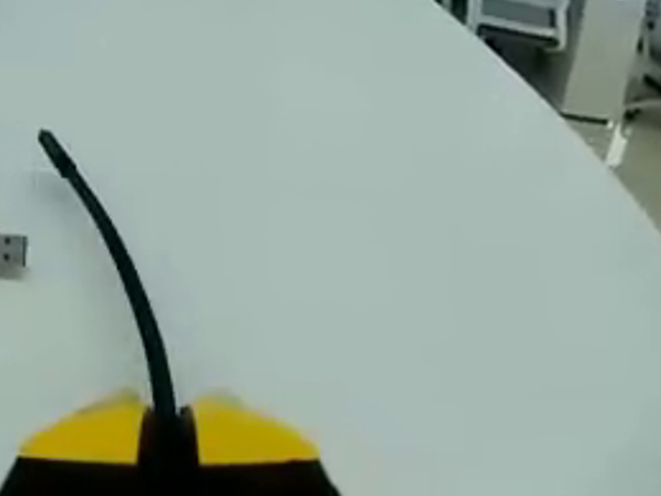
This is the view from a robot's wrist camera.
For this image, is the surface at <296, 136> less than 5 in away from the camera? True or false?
false
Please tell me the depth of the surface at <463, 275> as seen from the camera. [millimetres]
Maybe 222 mm.
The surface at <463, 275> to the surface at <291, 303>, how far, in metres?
They're about 0.076 m apart.
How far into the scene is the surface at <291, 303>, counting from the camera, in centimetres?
19.5 cm or so.
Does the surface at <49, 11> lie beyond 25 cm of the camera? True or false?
true
